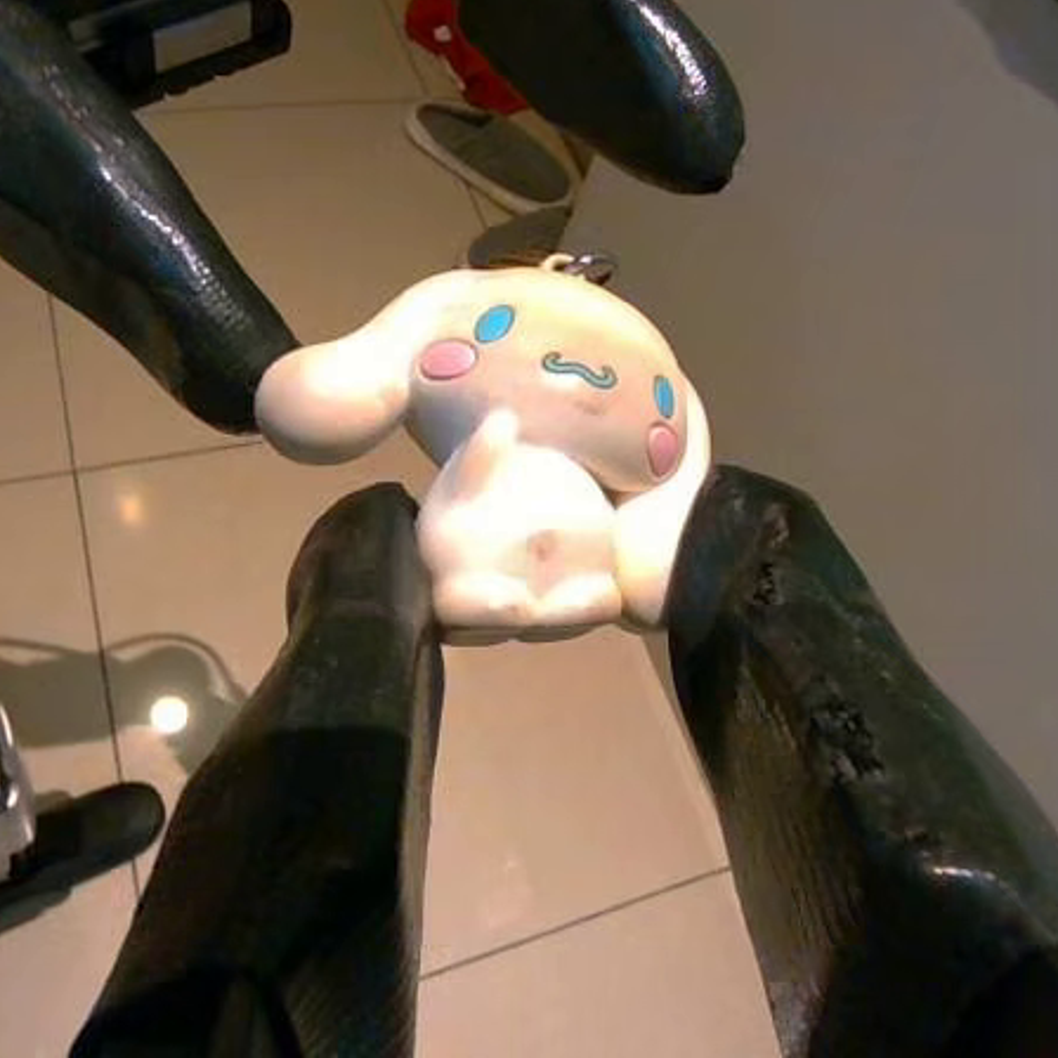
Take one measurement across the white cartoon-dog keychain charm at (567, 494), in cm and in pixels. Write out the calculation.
True size ≈ 4.0 cm
Opposite edges: (386, 304), (665, 597)
Size in the image = sqrt((665 - 386)^2 + (597 - 304)^2) = 405 px
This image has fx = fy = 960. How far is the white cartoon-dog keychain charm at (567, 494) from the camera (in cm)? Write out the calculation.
Depth = focal length * true size / size in the image = 960 * 4.0 / 405 = 9.5 cm
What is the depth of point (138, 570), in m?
0.905
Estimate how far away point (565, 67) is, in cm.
13.9
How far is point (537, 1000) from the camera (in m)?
0.789
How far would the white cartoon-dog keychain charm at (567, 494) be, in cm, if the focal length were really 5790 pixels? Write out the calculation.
Depth = focal length * true size / size in the image = 5790 * 4.0 / 405 = 57.2 cm
